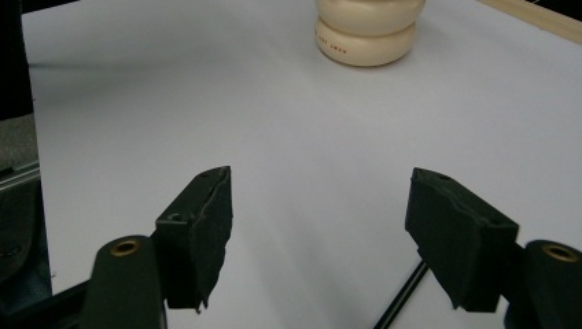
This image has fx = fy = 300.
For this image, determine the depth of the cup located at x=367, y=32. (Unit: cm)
26.2

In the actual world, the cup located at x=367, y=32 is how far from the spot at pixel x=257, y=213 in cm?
18.4

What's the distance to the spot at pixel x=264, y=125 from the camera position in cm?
25.6

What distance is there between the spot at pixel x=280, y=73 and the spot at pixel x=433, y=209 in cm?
24.4

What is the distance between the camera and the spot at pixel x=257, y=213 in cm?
20.5

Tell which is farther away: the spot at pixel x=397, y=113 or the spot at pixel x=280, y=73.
spot at pixel x=280, y=73

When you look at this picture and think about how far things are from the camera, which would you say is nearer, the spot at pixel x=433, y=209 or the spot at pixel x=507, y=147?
spot at pixel x=433, y=209

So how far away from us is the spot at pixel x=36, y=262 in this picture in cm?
25.8

